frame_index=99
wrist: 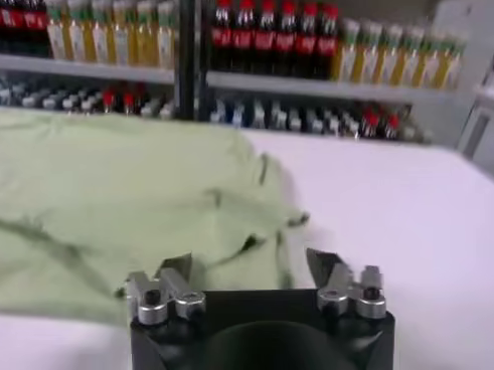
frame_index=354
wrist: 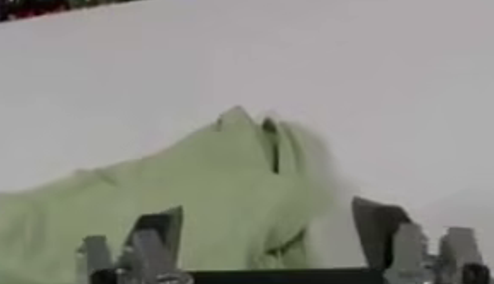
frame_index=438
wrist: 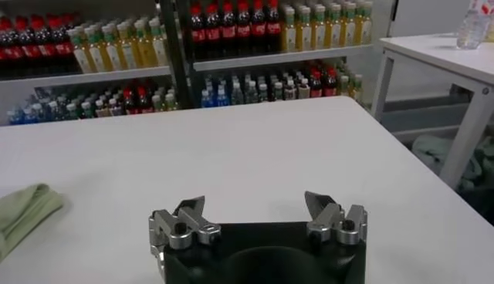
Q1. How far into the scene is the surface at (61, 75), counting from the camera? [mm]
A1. 1195 mm

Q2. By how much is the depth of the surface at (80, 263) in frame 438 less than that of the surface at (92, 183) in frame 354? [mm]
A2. 102 mm

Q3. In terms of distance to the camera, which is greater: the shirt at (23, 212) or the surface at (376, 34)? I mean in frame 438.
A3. The surface at (376, 34)

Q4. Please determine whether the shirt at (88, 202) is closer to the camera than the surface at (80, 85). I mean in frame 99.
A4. Yes

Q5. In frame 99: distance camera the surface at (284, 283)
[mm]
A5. 257 mm

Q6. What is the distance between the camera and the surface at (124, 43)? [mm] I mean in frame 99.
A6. 1129 mm

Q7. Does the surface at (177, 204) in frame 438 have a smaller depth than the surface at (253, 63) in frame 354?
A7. Yes

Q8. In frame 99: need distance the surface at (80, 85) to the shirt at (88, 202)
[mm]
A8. 1311 mm

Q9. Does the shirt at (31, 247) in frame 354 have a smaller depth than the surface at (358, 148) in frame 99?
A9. Yes

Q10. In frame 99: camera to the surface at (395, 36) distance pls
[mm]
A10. 1121 mm

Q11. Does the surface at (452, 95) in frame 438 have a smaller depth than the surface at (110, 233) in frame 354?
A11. No

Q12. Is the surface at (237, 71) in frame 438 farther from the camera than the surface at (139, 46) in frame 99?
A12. Yes

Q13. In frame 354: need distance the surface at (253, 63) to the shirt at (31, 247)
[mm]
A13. 224 mm

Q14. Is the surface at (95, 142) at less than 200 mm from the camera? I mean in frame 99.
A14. No

